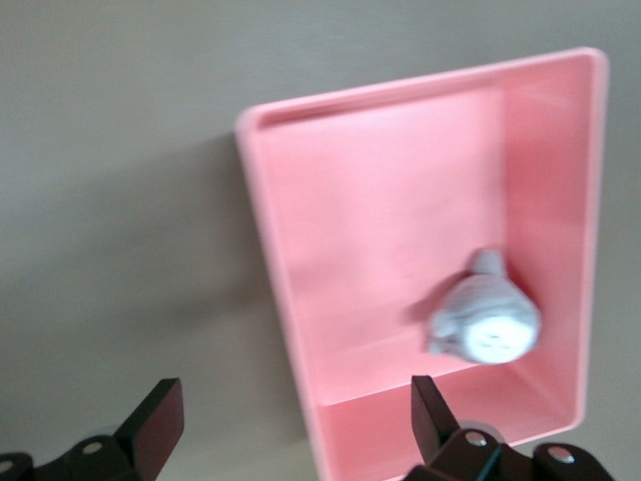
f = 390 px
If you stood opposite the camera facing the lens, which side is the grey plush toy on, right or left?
Left
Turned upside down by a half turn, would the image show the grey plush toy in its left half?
Yes
